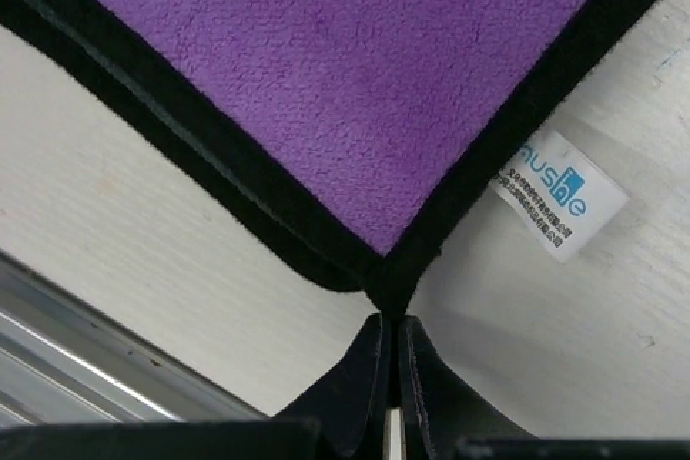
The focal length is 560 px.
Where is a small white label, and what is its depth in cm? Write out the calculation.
Location: (555, 188)
Edge pixels: (518, 154), (597, 232)
Size in the image = sqrt((597 - 518)**2 + (232 - 154)**2) = 111 px
True size ~ 2.8 cm
Depth = focal length * true size / size in the image = 560 * 2.8 / 111 = 14.1 cm
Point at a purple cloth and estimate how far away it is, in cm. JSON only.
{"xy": [362, 40], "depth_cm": 13.4}
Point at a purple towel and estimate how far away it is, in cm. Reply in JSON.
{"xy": [342, 69], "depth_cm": 13.8}
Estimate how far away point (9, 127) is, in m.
0.18
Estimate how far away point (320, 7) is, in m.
0.13
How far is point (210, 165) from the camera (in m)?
0.16
